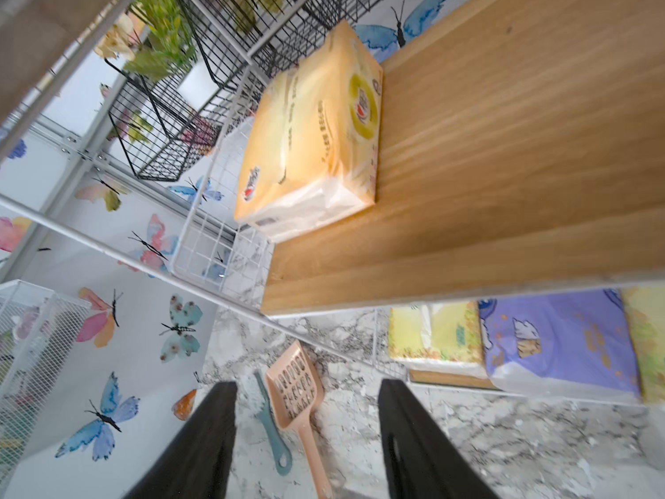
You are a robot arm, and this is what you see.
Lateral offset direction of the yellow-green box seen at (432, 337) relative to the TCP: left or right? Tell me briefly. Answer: Right, that's it.
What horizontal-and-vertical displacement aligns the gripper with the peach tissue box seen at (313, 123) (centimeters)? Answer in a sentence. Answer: Move 0.7 cm right and 6.2 cm up to align with the peach tissue box seen at (313, 123).
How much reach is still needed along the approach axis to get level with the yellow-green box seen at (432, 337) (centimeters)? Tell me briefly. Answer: About 16.6 cm along the axis.
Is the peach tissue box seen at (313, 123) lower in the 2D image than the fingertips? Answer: No.
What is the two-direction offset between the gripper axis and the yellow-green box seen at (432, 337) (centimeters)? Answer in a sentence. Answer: Aligning the claw with the yellow-green box seen at (432, 337) in the end effector's frame takes 13.4 cm right and 14.0 cm down.
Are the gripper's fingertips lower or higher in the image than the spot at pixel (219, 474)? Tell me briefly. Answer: In the image, the gripper's fingertips appear higher than the spot at pixel (219, 474).
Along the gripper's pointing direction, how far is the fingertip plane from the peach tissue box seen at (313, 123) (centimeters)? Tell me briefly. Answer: About 12.7 cm, forward only.
